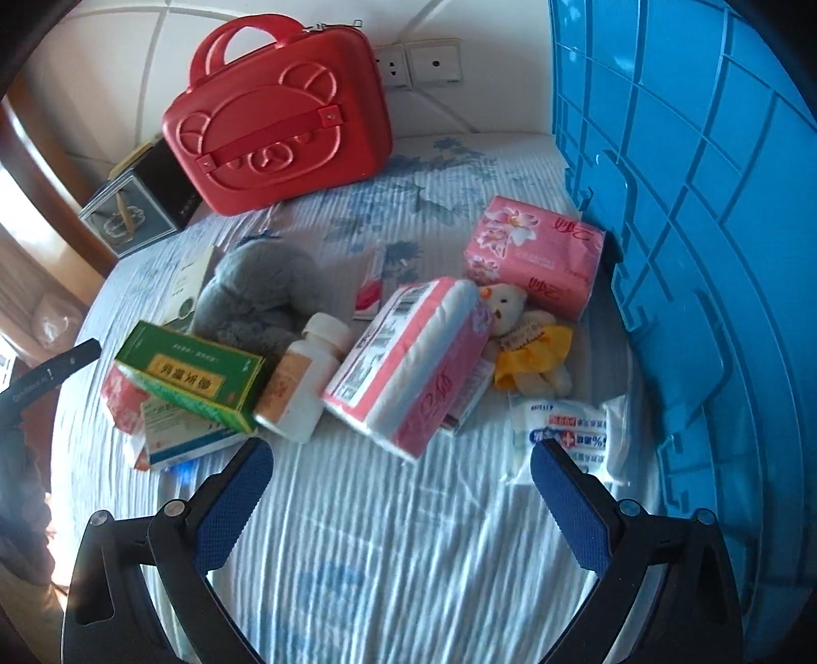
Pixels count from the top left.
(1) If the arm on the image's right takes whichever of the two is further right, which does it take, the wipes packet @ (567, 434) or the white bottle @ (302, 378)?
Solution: the wipes packet
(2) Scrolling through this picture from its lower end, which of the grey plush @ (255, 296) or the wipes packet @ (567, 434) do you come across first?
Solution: the wipes packet
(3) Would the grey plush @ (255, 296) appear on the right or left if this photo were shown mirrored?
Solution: right
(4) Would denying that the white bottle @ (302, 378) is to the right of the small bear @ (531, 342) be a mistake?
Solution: no
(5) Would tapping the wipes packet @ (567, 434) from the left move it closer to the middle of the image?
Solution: no
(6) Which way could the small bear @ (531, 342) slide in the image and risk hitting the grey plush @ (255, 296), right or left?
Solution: left
